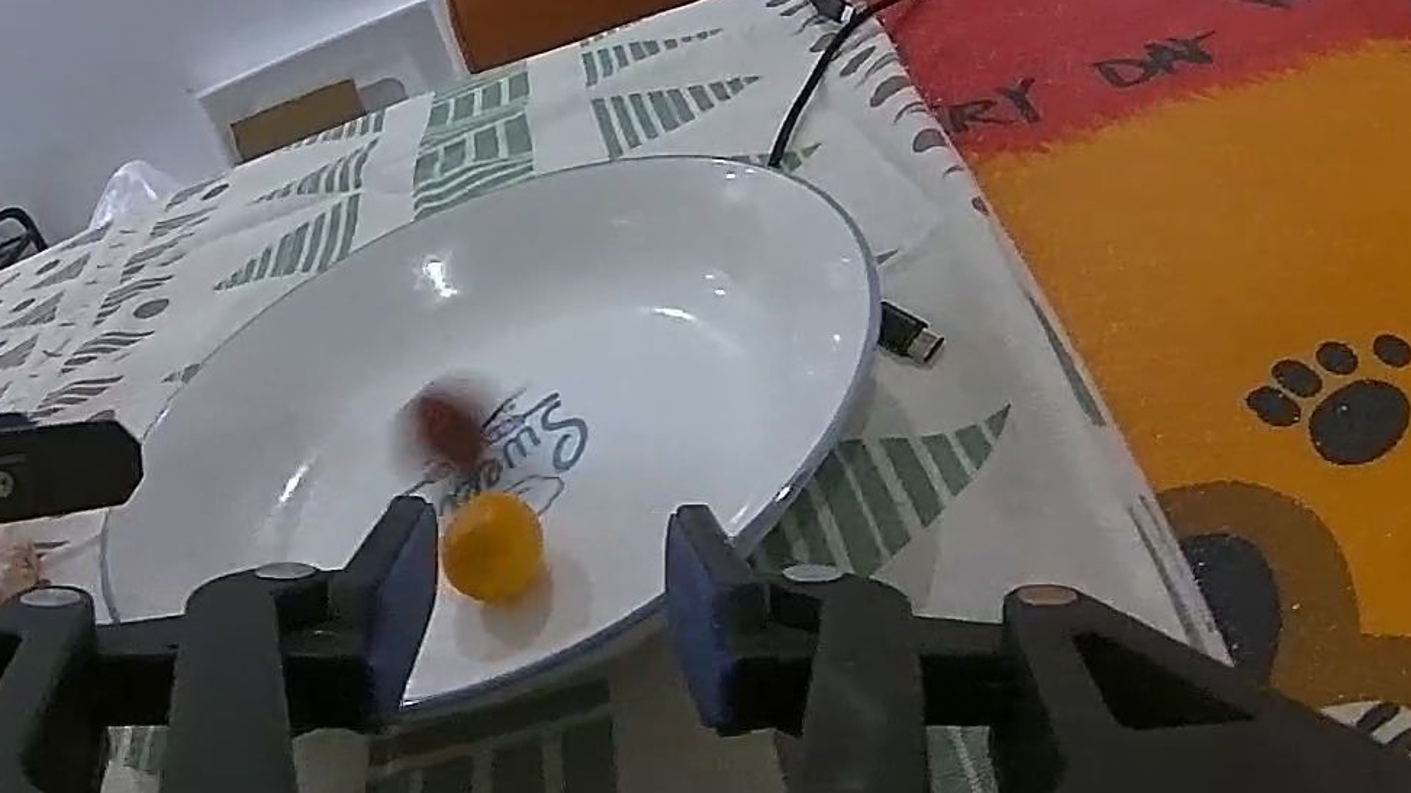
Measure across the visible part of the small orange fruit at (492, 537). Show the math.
True size ≈ 2.6 cm
Edge pixels: (492, 492), (492, 602)
Size in the image = 602 − 492 = 110 px
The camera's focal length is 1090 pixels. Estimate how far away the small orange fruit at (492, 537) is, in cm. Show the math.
Distance from the camera = focal length × true size / size in the image = 1090 × 2.6 / 110 = 25.8 cm
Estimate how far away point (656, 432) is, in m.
0.273
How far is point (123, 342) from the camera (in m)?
0.468
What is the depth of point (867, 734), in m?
0.068
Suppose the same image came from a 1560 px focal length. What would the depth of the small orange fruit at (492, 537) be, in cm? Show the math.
Distance from the camera = focal length × true size / size in the image = 1560 × 2.6 / 110 = 36.9 cm
